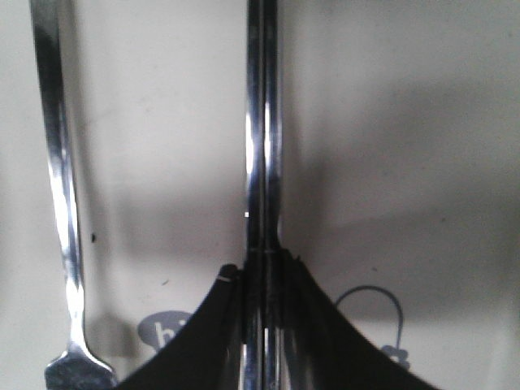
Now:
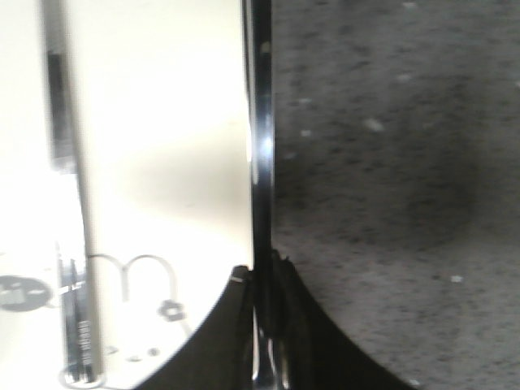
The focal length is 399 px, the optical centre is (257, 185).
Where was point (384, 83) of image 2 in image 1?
out of view
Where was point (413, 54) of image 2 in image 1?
out of view
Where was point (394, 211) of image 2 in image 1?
out of view
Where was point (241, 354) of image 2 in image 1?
on the gripper
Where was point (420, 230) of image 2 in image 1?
out of view
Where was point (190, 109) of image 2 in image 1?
[466, 77]
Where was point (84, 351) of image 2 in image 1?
out of view
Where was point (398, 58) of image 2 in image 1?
out of view
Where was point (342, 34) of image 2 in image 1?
out of view
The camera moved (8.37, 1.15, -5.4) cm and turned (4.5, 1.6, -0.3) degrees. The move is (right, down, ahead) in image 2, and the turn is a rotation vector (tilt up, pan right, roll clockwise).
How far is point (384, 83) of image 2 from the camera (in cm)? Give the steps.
In image 1: out of view, so can't triangulate
Estimated depth ≈ 16.8 cm
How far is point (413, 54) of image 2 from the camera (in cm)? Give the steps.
In image 1: out of view, so can't triangulate
Estimated depth ≈ 16.6 cm
